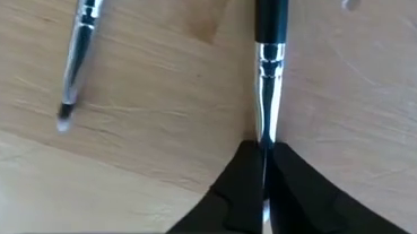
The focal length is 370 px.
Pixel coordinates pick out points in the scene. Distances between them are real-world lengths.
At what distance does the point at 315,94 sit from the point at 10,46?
0.263 ft

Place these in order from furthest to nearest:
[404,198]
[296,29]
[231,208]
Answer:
[404,198] > [296,29] > [231,208]

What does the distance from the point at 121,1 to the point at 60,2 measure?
1.5cm

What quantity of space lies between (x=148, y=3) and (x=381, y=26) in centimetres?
5.7

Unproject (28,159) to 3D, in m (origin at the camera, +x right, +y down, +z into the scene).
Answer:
(-0.052, 0.012, 0.112)

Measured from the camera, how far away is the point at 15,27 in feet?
0.308

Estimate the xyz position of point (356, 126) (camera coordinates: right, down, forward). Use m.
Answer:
(0.041, 0.002, 0.099)

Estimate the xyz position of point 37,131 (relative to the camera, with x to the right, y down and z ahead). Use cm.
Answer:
(-4.8, 0.4, 10.7)

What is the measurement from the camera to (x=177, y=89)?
98mm

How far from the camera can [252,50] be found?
0.092m

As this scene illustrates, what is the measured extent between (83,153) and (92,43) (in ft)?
0.110

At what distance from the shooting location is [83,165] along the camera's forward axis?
4.38 inches

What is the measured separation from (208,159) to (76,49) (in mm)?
47

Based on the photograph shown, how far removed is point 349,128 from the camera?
100 millimetres

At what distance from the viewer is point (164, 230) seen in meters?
0.120

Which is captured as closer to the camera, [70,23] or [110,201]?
[70,23]

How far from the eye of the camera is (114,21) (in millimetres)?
91

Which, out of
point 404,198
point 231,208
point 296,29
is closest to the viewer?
point 231,208

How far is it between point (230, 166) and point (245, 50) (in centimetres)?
2.9

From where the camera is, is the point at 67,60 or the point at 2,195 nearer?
the point at 67,60

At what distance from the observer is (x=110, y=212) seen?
0.389 ft

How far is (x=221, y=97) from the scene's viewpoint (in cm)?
9.8
